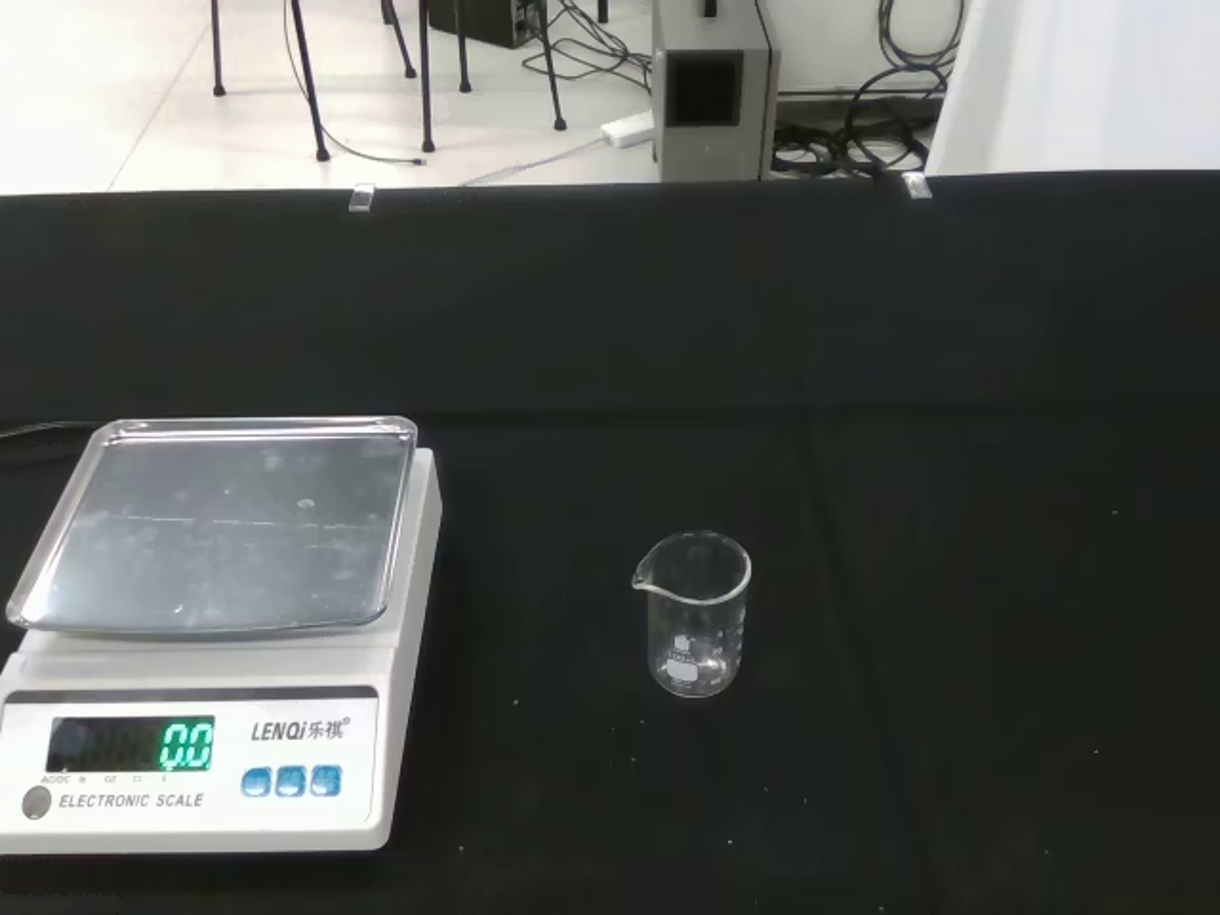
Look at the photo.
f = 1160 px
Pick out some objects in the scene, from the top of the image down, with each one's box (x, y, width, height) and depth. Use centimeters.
- black cable: [522, 0, 130, 93]; 326.7 cm
- gray metal box: [654, 0, 128, 181]; 230.2 cm
- black cable: [772, 0, 194, 177]; 273.8 cm
- white power strip: [602, 111, 52, 38]; 287.4 cm
- electronic scale: [0, 417, 442, 437]; 57.3 cm
- glass beaker: [631, 532, 120, 166]; 62.0 cm

